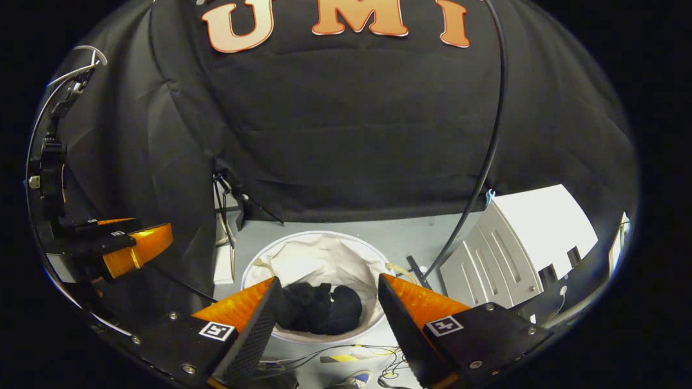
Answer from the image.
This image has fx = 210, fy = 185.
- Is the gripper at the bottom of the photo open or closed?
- It is open.
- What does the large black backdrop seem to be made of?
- It seems to be made of fabric.
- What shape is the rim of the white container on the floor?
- The rim is round.
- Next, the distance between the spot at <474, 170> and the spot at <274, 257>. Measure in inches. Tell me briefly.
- About 43.4 inches.
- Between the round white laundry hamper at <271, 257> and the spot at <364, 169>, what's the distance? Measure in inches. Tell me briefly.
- The distance is about 25.3 inches.
